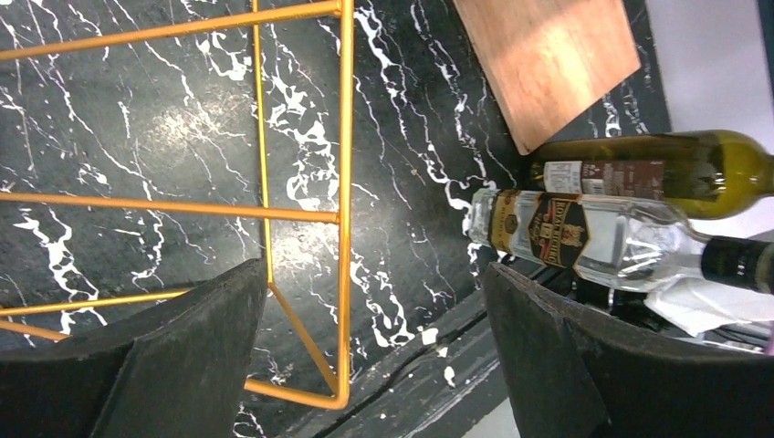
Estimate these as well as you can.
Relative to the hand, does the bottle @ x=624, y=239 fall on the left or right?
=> Easy: right.
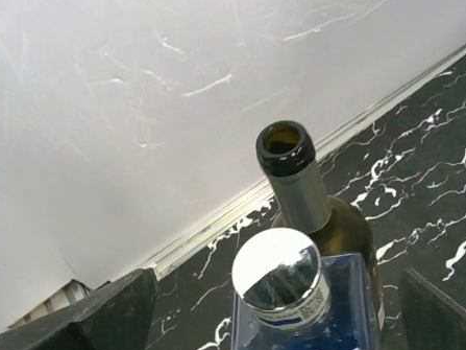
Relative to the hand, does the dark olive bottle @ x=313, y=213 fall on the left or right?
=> Easy: right.
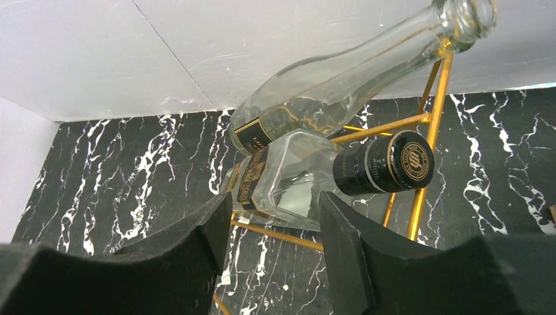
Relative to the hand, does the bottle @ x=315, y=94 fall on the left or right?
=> Easy: right.
